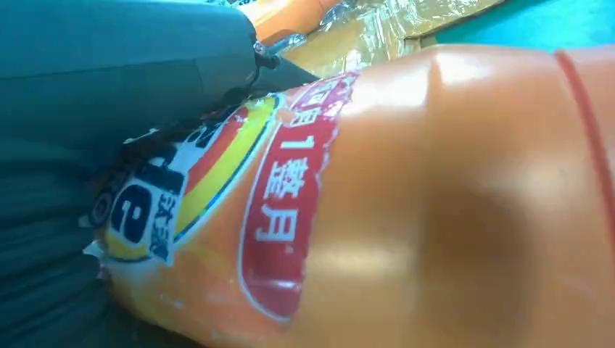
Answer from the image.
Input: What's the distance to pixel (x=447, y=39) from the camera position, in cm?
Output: 22.9 cm
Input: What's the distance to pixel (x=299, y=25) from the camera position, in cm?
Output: 38.8 cm
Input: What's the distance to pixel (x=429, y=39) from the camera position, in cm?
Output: 23.8 cm
